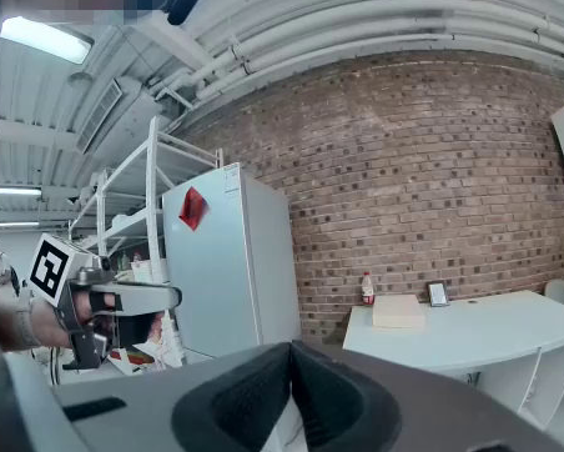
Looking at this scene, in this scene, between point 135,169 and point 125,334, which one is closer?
point 125,334

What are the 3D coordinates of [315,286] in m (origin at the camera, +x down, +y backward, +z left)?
(0.422, -1.256, -0.232)

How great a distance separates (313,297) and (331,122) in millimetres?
1274

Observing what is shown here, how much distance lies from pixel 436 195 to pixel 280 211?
1.002 m

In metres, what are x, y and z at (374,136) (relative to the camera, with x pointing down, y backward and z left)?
(-0.624, -1.166, -0.623)

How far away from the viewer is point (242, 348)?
0.715m

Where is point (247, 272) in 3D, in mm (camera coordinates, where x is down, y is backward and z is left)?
(184, -723, 137)

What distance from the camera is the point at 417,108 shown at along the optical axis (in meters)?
1.057

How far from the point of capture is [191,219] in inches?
32.96

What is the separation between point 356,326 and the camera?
83.9cm

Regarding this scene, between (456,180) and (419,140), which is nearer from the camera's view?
(456,180)

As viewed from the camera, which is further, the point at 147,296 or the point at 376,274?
the point at 376,274

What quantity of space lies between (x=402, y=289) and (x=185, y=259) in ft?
4.218

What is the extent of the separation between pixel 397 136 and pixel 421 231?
652 mm

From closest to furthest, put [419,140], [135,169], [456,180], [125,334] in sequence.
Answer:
[125,334] < [456,180] < [419,140] < [135,169]

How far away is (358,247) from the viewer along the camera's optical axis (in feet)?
3.819

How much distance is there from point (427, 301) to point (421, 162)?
902mm

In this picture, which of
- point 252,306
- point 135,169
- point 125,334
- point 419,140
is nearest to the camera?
point 125,334

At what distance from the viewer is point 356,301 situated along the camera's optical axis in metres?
1.138

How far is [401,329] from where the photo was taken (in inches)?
27.85

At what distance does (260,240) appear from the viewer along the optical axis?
85.4 centimetres

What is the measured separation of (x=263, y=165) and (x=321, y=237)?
726mm

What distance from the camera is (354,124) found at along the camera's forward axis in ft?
4.016
